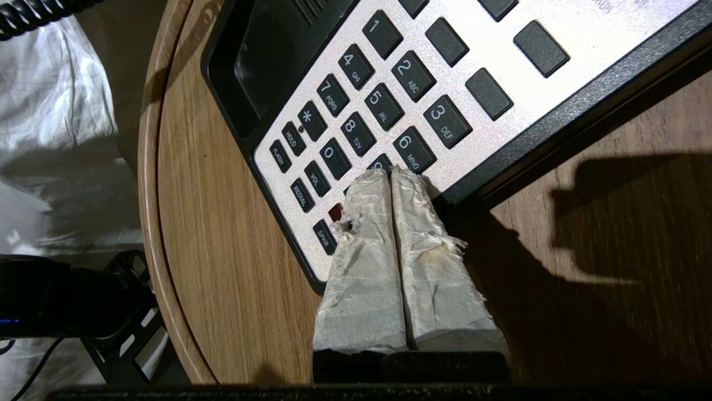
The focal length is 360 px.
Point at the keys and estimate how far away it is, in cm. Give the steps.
Position in the image: (384, 106)
Edges: (372, 90), (395, 123)
Size in pixels = sqrt((395 - 372)^2 + (123 - 90)^2) = 40 px
Real size: about 1.6 cm
Distance from the camera = focal length * real size / size in pixels = 360 * 1.6 / 40 = 14.4 cm
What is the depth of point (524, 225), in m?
0.148
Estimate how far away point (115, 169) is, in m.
0.474
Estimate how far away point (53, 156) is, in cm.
42.4
